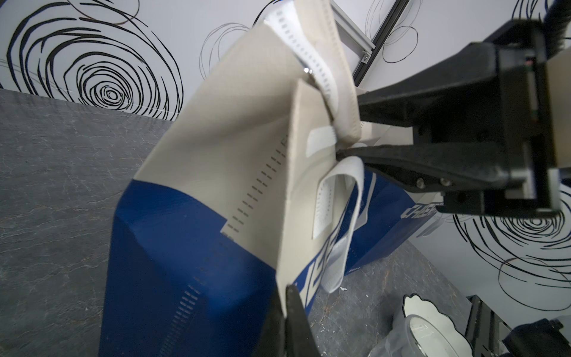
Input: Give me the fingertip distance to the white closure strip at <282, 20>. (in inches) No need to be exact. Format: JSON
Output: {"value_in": 4}
